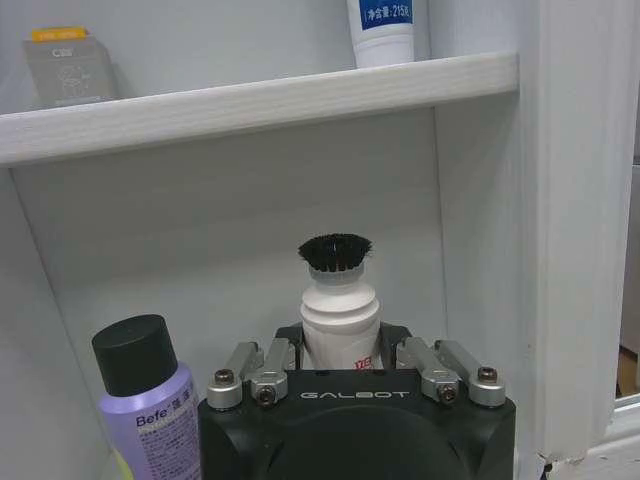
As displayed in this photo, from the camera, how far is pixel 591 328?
0.191 meters

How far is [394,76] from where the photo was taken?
0.172 metres

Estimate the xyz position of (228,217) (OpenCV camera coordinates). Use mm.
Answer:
(-62, -18, 265)

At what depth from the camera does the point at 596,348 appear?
7.68 inches

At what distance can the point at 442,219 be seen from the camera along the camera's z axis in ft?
0.944

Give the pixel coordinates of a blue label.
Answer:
(387, 12)

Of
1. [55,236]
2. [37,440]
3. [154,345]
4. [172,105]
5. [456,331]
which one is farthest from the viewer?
[456,331]

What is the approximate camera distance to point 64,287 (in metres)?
0.256

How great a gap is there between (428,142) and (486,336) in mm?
135

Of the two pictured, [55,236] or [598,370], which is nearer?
[598,370]

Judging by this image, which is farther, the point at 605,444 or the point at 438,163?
the point at 438,163

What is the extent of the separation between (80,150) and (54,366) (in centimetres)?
15.5

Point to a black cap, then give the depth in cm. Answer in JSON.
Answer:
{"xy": [134, 356], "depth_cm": 18.5}

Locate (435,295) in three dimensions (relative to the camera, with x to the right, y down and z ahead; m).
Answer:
(0.088, 0.039, 0.303)

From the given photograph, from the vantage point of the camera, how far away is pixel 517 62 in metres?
0.170

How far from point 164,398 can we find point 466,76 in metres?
0.207

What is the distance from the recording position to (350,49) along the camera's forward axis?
0.814 ft

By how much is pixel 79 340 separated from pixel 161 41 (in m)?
0.200

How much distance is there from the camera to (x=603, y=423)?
0.688 feet
